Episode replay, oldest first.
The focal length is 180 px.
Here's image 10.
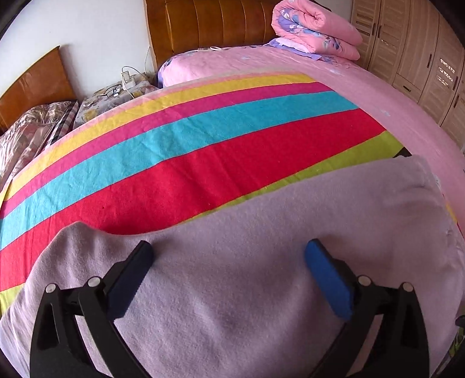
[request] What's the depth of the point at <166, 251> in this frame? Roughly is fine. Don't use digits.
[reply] nine centimetres
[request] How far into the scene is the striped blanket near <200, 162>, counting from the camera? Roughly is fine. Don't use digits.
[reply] fourteen centimetres
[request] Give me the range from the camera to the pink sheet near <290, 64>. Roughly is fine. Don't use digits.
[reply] seventy centimetres
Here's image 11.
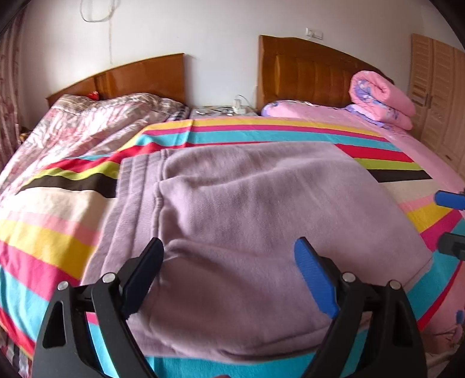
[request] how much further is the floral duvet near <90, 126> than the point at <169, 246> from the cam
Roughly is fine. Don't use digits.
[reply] eighty-two centimetres
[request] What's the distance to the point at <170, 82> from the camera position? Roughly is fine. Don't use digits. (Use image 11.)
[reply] one hundred twenty-six centimetres
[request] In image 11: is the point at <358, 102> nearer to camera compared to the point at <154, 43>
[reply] no
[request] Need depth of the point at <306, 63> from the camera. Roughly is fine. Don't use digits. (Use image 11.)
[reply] one hundred nineteen centimetres
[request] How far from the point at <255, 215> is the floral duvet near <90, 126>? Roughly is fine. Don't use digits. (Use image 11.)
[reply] one hundred thirty-five centimetres
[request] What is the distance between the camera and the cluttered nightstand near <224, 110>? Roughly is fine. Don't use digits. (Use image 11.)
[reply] one hundred thirty-two centimetres
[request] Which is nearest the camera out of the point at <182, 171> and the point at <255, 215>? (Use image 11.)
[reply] the point at <255, 215>
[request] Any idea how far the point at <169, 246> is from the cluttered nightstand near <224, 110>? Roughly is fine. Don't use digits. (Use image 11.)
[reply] one hundred thirty-six centimetres
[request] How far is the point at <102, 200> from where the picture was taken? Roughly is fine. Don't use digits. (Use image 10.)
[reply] twelve centimetres
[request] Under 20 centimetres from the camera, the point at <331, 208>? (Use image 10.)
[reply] yes
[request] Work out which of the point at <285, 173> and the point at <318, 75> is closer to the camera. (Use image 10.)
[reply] the point at <285, 173>
